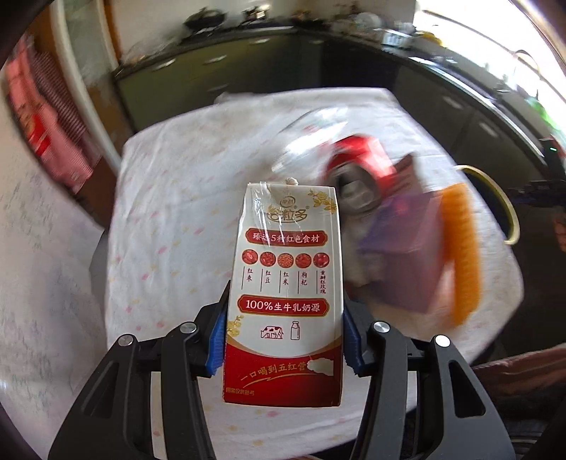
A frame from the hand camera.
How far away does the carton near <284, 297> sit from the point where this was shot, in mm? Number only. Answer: 93
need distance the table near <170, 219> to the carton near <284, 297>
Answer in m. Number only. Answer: 0.213
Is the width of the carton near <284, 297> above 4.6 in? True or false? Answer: False
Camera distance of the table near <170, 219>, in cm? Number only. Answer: 24.7
